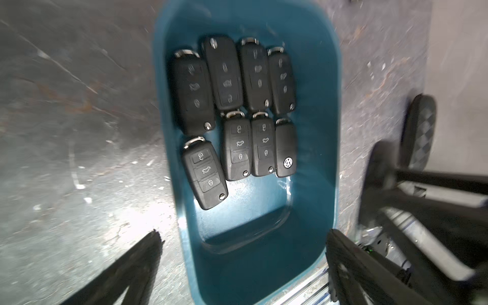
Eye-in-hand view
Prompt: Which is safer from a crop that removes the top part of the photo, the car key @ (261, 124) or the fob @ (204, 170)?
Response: the fob

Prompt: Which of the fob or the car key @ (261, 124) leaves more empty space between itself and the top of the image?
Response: the fob

